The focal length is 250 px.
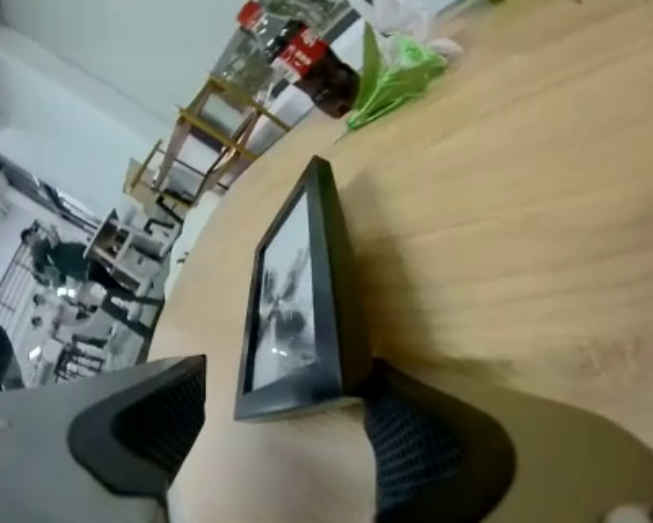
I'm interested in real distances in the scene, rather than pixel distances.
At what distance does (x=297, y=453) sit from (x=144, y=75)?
1.794m

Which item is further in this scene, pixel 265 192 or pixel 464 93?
pixel 265 192

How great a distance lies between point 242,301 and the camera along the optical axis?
23.7 cm

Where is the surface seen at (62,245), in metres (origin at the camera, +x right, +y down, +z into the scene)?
(-2.837, -0.107, 1.767)

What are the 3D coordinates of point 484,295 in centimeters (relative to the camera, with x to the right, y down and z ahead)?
(6.3, 1.4, 9.3)

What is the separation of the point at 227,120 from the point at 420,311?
6.355 ft

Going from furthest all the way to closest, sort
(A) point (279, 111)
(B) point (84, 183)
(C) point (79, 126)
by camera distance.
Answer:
(B) point (84, 183)
(C) point (79, 126)
(A) point (279, 111)

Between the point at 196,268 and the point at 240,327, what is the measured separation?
0.275 metres

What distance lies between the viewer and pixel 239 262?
11.30 inches

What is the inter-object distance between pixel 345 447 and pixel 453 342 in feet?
0.215

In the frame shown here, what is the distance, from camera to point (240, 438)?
0.470ft

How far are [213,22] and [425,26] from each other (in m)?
1.207

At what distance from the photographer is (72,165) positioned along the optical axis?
1.553m

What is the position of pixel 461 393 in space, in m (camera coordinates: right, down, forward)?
(0.050, 0.048, 0.082)

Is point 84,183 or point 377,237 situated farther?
point 84,183

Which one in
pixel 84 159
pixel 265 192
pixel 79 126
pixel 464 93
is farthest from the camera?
pixel 84 159

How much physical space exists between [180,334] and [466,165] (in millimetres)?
396

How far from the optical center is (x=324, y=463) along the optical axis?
10.1 centimetres

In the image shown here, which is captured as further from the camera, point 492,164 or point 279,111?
point 279,111

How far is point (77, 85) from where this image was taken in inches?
33.38

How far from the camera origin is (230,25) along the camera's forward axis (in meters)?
0.752

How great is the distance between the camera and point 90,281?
2010 mm

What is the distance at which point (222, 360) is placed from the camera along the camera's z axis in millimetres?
210
